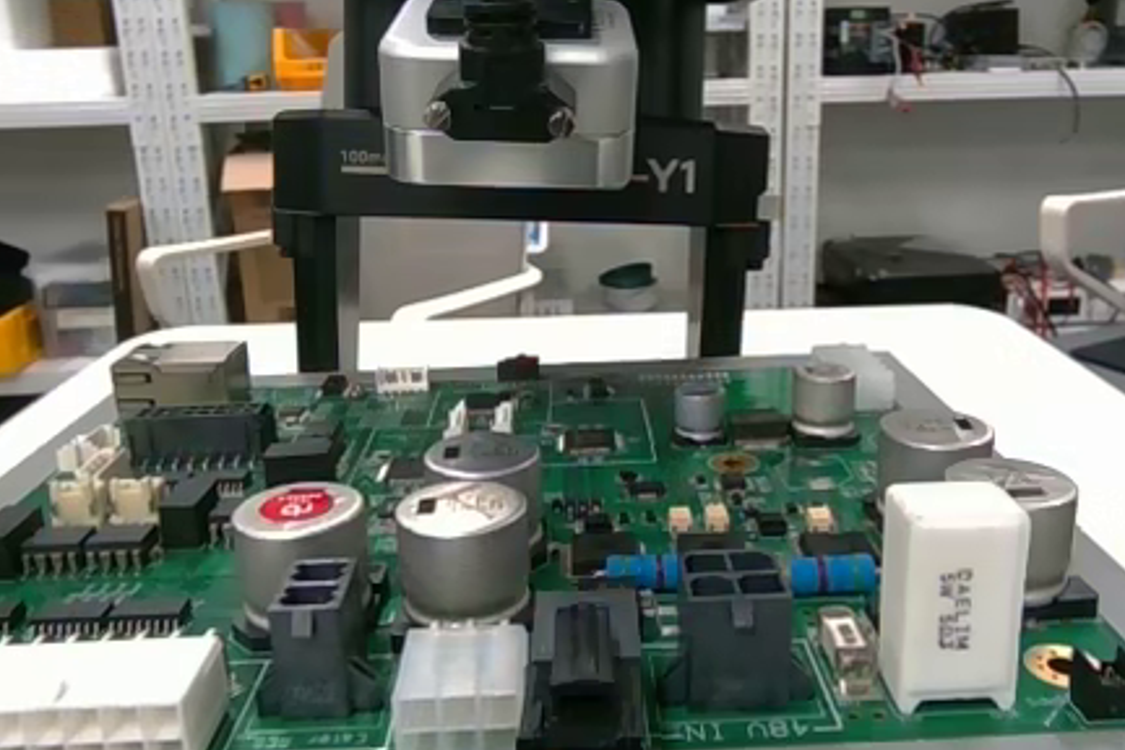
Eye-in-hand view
1. How much does the white connector block @ column 951, row 597 measure along its longest side, in m? Answer in JSON.
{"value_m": 0.025}
2. Set the gripper width for the white connector block @ column 951, row 597: how wide is it, in m? Answer in JSON.
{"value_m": 0.016}
3. How far back from the lens is the white connector block @ column 951, row 597, in m? Answer in JSON.
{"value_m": 0.119}
